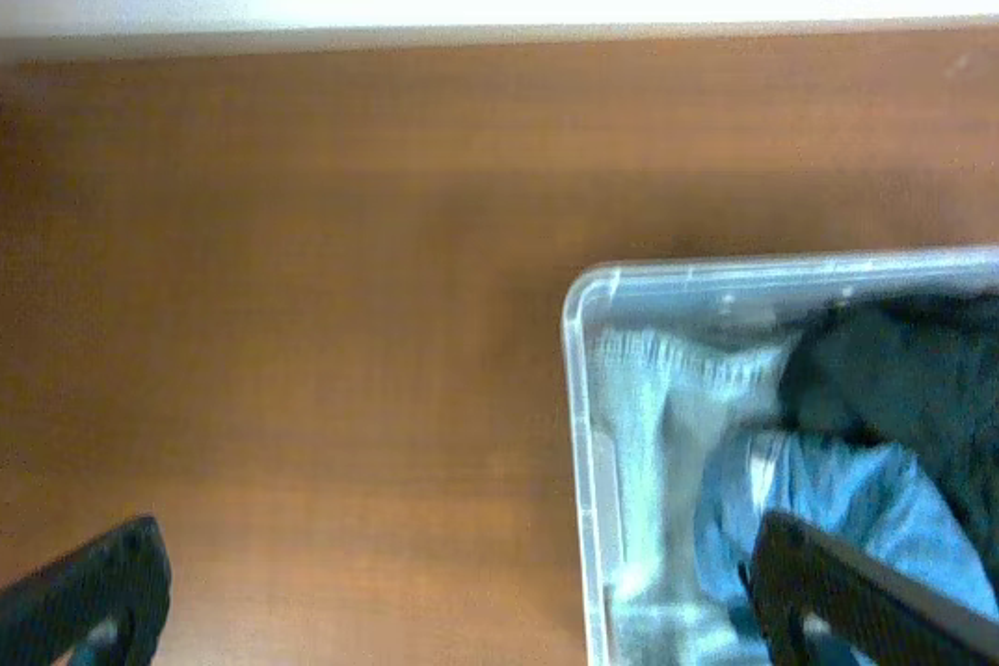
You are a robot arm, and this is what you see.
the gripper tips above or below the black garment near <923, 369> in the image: below
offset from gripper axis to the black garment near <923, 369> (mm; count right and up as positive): [243, -85]
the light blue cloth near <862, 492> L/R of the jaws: right
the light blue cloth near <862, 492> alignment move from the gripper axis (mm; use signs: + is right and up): [211, -144]
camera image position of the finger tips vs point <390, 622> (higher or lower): higher
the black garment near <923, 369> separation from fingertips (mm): 330
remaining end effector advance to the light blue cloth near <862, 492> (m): 0.179
